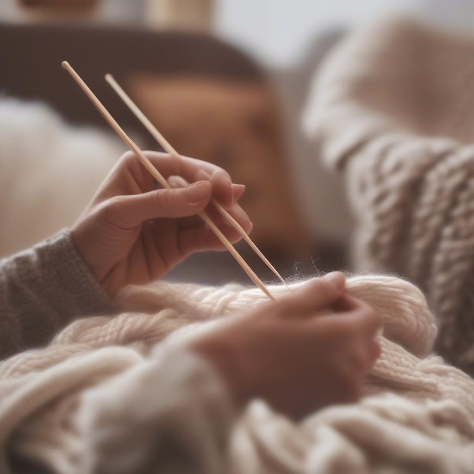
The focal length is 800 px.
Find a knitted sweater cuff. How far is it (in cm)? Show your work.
Location: (74, 276)
Opposite edges: (46, 240), (101, 313)
Apparent span = sqrt((101 - 46)^2 + (313 - 240)^2) = 91 px
Physical span ≈ 7.0 cm
Depth = focal length * physical span / apparent span = 800 * 7.0 / 91 = 61.5 cm
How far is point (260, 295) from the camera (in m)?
0.568
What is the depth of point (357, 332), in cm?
48.4
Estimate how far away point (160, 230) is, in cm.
65.1
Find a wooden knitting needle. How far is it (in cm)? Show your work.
Location: (159, 175)
Opposite edges: (62, 63), (272, 298)
Apparent span = sqrt((272 - 62)^2 + (298 - 63)^2) = 315 px
Physical span ≈ 23.0 cm
Depth = focal length * physical span / apparent span = 800 * 23.0 / 315 = 58.4 cm
